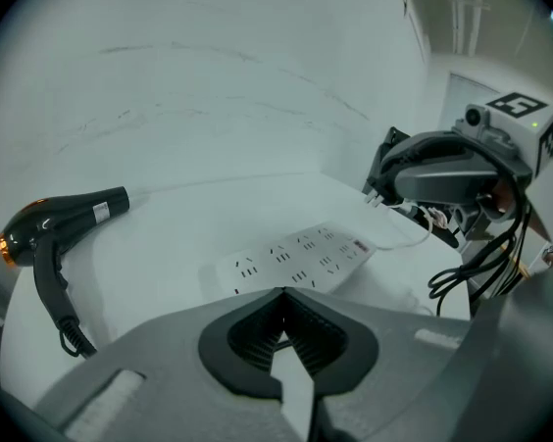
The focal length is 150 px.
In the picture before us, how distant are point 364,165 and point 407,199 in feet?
3.145

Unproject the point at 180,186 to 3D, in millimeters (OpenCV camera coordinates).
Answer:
(-229, -80, 318)

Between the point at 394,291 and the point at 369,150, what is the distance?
924 mm

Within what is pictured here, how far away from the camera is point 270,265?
154mm

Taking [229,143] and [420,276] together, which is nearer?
[420,276]

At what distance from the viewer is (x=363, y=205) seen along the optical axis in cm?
39.2

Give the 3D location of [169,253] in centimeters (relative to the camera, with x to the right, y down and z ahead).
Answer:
(-14.3, 4.4, 17.4)

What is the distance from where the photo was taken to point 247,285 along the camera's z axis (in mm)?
133

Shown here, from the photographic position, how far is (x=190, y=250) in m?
0.185

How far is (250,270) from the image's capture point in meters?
0.145

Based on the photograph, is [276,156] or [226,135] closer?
[226,135]

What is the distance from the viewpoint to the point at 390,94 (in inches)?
23.41

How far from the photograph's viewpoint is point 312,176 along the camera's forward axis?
52.3cm

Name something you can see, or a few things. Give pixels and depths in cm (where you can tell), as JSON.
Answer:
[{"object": "black hair dryer", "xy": [54, 226]}, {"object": "white power strip", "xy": [293, 258], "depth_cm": 16.6}]

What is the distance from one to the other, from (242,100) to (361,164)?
804 millimetres

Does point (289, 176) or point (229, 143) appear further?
point (289, 176)

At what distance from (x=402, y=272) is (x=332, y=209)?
0.202 metres

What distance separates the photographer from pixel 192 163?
0.310 meters
